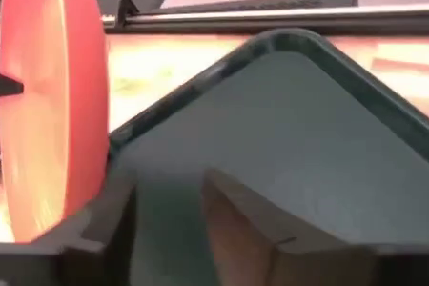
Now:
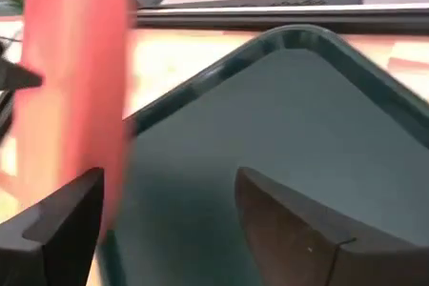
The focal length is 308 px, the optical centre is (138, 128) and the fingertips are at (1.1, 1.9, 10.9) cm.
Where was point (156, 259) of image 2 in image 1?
[155, 258]
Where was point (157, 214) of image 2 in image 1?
[155, 215]
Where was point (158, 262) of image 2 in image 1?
[157, 260]
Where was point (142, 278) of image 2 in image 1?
[143, 276]
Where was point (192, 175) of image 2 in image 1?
[186, 176]
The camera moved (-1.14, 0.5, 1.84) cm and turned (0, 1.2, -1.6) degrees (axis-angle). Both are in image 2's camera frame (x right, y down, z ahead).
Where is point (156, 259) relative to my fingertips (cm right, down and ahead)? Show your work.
Match in image 1: (155, 258)
Lens distortion: small, but the point shifts too little to triangulate reliably
Depth ≈ 33.6 cm
Right of the camera = (x - centre x) * depth / focal length = (156 - 138) * 33.6 / 308 = 2.0 cm
Down from the camera = (y - centre y) * depth / focal length = (259 - 128) * 33.6 / 308 = 14.3 cm
Offset = (right, down, depth) - fingertips = (2.0, 14.3, 33.6) - (1.1, 1.9, 10.9) = (0.9, 12.4, 22.7) cm
Between the fingers? no
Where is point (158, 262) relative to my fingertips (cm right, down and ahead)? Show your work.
Match in image 1: (157, 260)
Lens distortion: small
Corrected for the turn = (157, 260) rotated by (0, -1.2, 1.6) degrees = (147, 260)
Disparity in x = 147 - 158 = -11 px
Pixels from centre = 147 - 138 = 9 px
Depth = (focal length * move right - pixels from centre * move ahead) / disparity = (308 * (-1.14) - 9 * 1.84) / (-11) = (-351.12 - 16.56) / (-11) = -367.68 / (-11) = 33.4 cm
Right of the camera = (x - centre x) * depth / focal length = (158 - 138) * 33.4 / 308 = 2.2 cm
Down from the camera = (y - centre y) * depth / focal length = (262 - 128) * 33.4 / 308 = 14.5 cm
Offset = (right, down, depth) - fingertips = (2.2, 14.5, 33.4) - (1.1, 1.9, 10.9) = (1.1, 12.6, 22.5) cm
Between the fingers? no
